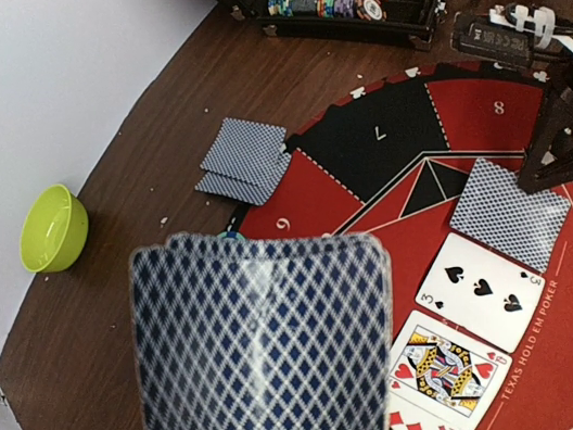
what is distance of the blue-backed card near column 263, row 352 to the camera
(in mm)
63 mm
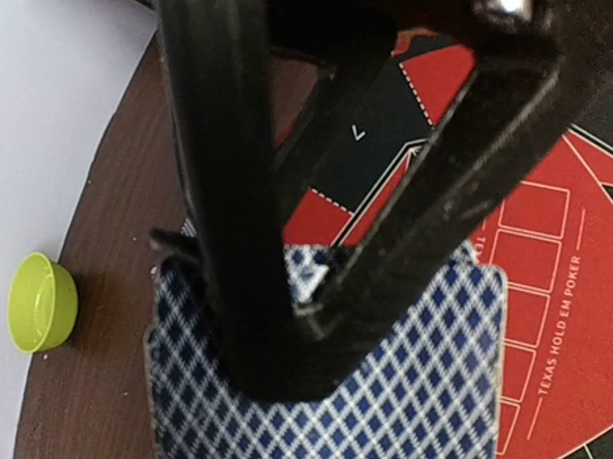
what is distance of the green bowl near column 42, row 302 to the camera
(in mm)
463 mm
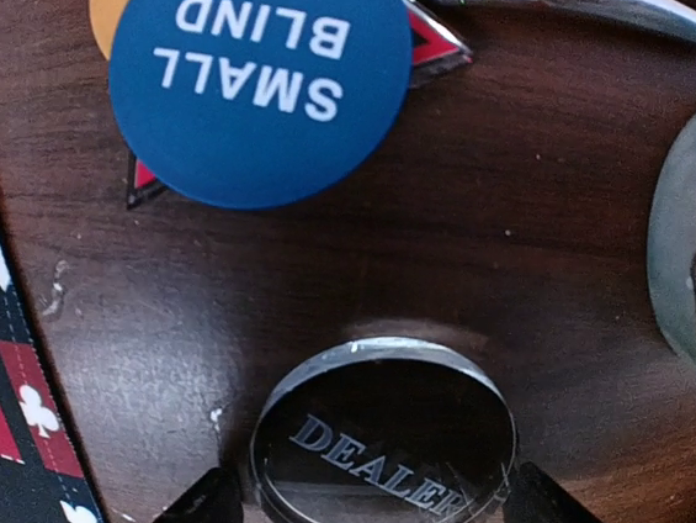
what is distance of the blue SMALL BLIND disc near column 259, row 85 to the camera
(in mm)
57 mm
